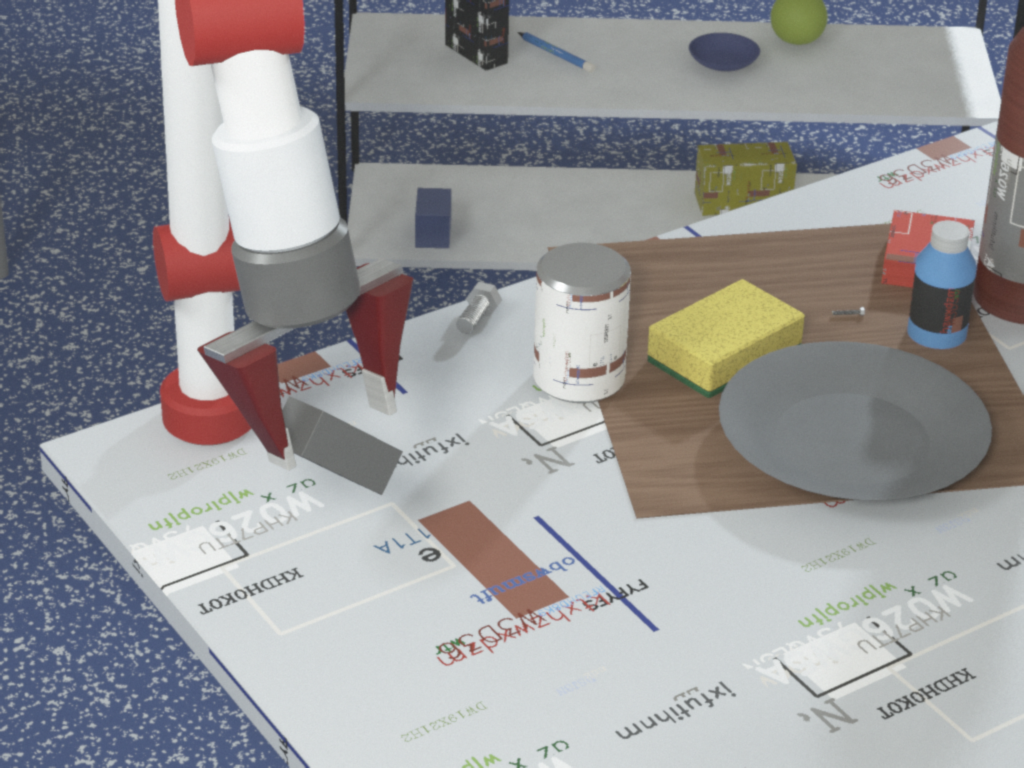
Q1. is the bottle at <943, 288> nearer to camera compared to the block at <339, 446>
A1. no

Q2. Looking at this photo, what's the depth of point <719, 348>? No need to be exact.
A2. 2.1 m

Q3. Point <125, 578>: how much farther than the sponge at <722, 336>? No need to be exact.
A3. 0.9 m

